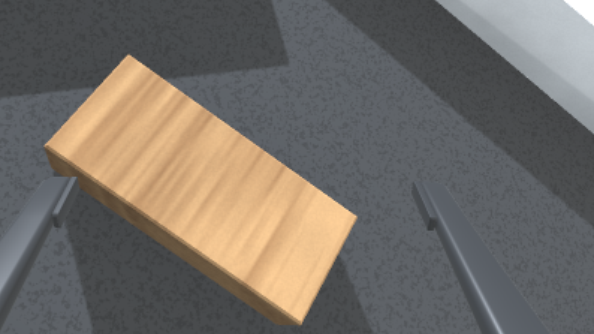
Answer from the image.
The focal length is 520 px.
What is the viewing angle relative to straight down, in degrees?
25°
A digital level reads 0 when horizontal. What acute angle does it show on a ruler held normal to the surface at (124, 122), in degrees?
90°
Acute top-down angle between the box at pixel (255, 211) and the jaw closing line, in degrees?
32°
